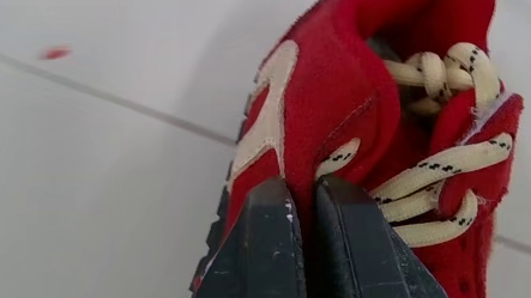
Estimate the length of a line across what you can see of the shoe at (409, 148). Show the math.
Physical span ≈ 6.3 cm
Endpoints: (250, 99), (509, 179)
Span in pixels = √((509 − 250)² + (179 − 99)²) = 271 px
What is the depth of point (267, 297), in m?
0.061
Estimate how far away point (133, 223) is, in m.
0.134
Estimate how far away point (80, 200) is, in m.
0.135
